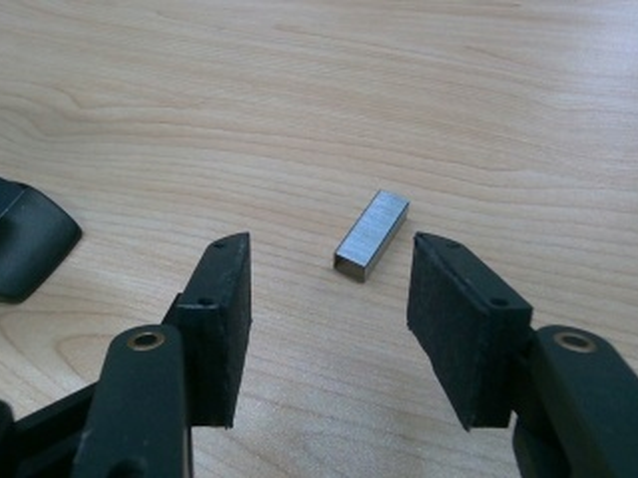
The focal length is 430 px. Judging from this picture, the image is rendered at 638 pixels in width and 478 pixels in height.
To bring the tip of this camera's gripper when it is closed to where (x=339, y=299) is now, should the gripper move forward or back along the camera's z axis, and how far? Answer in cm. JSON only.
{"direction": "forward", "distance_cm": 3.8}

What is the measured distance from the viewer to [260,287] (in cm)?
15.5

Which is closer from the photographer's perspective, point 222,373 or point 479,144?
point 222,373

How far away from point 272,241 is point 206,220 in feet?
0.100

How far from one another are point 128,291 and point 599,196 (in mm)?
185

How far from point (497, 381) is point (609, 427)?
23mm

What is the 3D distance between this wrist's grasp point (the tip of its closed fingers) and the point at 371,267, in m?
0.047

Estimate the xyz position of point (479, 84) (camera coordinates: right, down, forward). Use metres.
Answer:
(0.082, -0.079, 0.226)

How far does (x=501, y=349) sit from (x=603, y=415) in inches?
0.76

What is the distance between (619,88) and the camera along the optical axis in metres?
0.218

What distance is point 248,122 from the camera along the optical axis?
0.214 metres

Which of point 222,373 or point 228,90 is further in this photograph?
point 228,90

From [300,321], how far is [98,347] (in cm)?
6.9

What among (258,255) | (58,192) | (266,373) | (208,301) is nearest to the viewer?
(208,301)

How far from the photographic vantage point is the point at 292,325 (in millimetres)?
146

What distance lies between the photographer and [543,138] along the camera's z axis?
0.198 metres

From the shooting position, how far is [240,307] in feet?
0.276

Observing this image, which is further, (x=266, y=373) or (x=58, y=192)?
(x=58, y=192)

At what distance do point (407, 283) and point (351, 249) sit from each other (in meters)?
0.023

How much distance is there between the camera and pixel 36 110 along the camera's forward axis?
0.229m

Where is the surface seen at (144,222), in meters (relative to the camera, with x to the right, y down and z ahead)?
(-0.073, -0.007, 0.176)

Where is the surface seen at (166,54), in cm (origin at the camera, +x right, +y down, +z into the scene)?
(-9.3, -11.3, 25.8)

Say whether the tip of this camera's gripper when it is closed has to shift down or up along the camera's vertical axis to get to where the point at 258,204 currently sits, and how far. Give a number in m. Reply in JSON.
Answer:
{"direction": "up", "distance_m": 0.021}

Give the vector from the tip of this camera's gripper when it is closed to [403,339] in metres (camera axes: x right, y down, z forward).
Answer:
(0.025, 0.026, 0.029)

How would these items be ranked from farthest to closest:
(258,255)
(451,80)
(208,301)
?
(451,80) → (258,255) → (208,301)

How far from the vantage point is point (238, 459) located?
0.121 metres

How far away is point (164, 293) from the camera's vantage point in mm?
154
